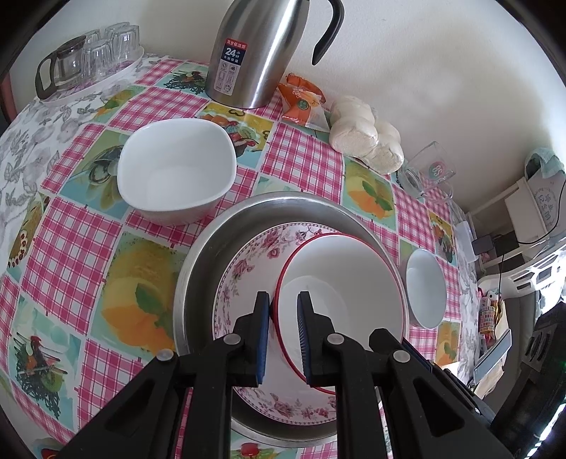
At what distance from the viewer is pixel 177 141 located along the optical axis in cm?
19.4

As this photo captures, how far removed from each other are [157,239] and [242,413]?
17.4 cm

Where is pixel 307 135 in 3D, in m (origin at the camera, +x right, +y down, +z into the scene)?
(0.043, -0.182, 0.333)

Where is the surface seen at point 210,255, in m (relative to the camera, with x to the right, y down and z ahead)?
(-0.052, 0.009, 0.152)

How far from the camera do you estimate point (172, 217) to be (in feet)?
0.55

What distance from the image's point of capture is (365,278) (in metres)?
0.17

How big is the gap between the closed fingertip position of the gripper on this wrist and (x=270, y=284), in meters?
0.06

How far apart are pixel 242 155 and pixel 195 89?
18.4cm

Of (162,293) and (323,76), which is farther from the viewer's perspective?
(323,76)

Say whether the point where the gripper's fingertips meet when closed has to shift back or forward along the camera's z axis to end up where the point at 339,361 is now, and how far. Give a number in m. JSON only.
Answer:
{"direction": "back", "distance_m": 0.063}

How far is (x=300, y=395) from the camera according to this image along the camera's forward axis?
15.0 cm

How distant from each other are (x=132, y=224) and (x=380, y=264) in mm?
238

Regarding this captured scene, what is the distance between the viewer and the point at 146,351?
15.1 centimetres

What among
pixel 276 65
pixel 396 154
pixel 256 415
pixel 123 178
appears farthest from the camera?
pixel 396 154

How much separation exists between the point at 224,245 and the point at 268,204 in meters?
0.06

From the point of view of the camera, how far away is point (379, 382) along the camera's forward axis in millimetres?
62

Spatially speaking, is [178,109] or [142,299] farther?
[178,109]

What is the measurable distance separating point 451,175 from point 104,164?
0.57 meters

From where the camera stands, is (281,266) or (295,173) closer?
(281,266)

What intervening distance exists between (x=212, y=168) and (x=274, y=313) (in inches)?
6.89

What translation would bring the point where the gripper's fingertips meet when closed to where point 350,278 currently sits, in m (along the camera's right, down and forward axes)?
(0.056, -0.005, 0.038)

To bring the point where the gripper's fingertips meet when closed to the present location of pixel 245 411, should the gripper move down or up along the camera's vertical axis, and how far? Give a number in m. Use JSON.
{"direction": "down", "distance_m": 0.081}

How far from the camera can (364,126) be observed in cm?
28.9

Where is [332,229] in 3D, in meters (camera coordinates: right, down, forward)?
(0.050, -0.013, 0.212)

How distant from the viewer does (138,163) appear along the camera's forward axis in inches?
6.79

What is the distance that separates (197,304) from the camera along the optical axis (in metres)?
0.14

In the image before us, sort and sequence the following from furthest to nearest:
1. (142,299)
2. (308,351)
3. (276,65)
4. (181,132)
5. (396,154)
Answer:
(396,154), (276,65), (181,132), (142,299), (308,351)
